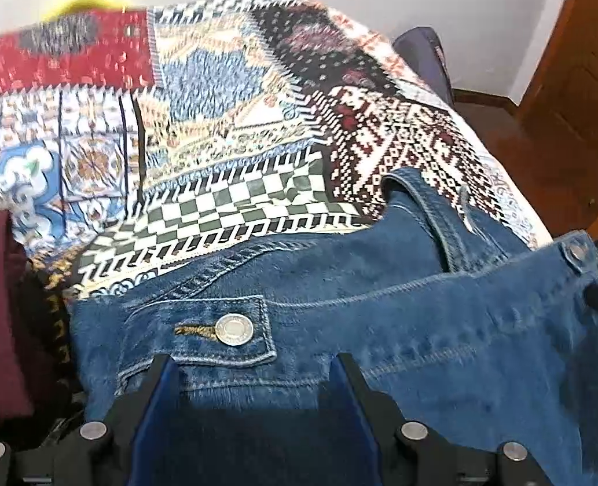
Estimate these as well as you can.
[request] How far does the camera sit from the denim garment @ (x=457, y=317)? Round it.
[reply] 18 centimeters.
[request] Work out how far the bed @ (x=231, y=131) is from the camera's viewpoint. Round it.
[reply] 31 centimeters.
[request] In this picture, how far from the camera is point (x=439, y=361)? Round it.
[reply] 16 centimeters.
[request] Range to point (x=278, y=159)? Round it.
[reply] 29 centimeters.
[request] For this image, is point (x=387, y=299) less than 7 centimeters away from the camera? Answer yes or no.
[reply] No.
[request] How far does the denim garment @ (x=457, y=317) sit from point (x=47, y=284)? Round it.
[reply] 25 centimeters.
